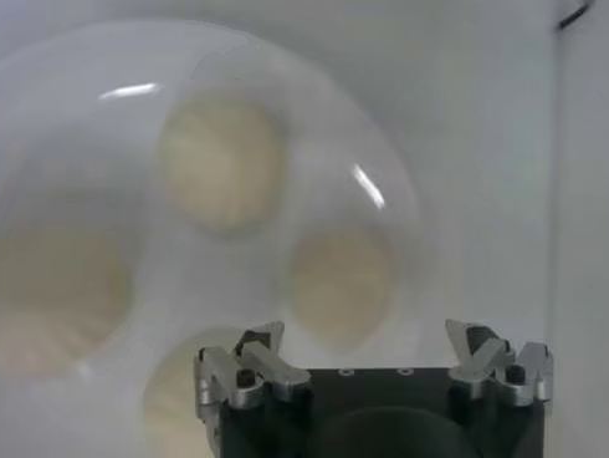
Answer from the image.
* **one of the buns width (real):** 8.6 cm
